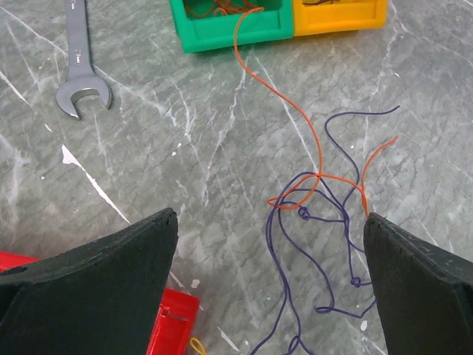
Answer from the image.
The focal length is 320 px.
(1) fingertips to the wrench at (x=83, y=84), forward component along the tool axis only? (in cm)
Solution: Approximately 18.5 cm
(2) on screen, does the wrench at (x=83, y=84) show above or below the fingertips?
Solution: Above
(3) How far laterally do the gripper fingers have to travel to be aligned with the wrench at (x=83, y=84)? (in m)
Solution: Left: 0.193 m
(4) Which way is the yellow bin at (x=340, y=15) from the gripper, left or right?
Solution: Right
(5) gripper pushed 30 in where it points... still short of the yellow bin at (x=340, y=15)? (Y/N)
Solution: N
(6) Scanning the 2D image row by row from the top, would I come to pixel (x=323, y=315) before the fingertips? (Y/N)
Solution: N
